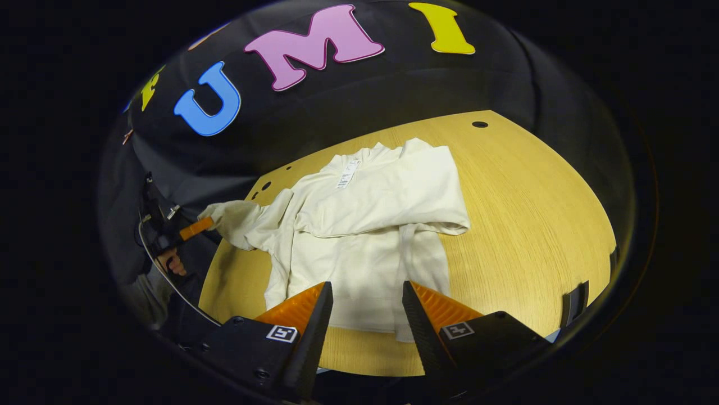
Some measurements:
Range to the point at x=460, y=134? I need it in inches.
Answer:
16.8 in
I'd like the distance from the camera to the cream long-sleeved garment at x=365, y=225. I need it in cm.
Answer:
31.1 cm
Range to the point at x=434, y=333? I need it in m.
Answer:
0.065 m
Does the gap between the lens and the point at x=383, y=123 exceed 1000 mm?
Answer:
no
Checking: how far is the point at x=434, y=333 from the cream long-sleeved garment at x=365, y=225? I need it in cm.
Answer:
25.0 cm
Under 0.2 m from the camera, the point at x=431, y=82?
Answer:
no
